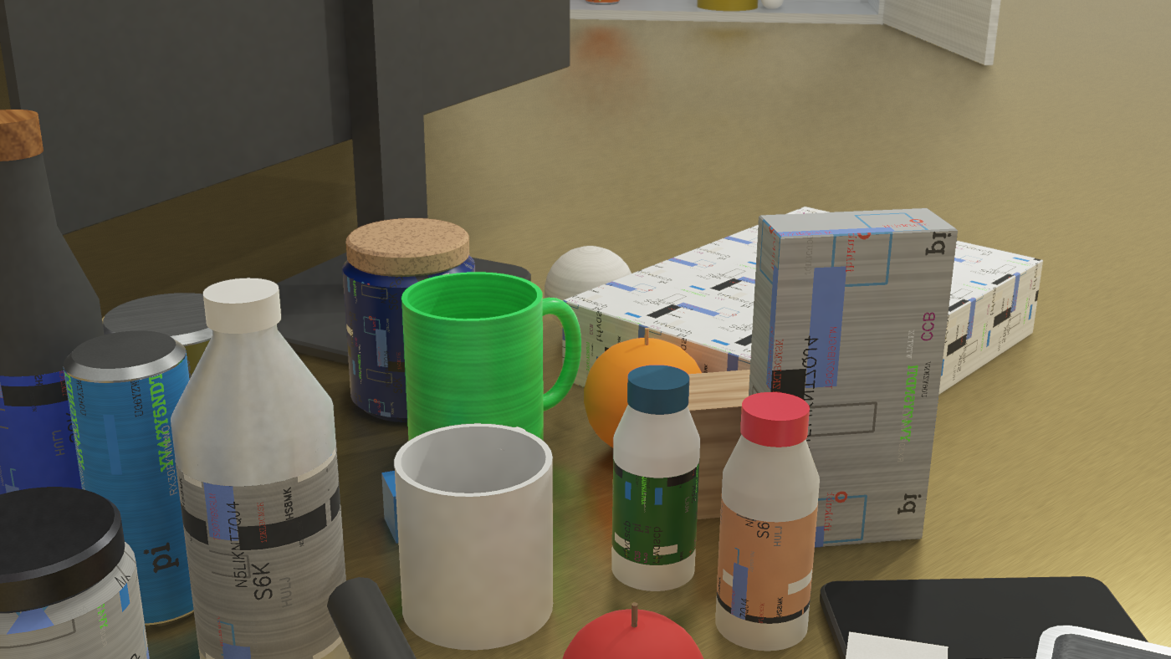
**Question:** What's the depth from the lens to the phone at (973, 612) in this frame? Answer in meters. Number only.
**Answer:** 0.623

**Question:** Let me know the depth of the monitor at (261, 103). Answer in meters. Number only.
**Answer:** 0.861

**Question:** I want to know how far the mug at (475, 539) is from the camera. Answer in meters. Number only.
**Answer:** 0.585

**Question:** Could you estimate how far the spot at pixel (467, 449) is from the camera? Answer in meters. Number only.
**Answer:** 0.646

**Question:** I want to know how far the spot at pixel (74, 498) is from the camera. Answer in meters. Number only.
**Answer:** 0.480

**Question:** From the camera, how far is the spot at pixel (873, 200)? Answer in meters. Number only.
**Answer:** 1.307

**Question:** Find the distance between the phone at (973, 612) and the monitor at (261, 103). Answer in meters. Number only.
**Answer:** 0.543

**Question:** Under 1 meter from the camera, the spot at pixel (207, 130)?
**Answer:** yes

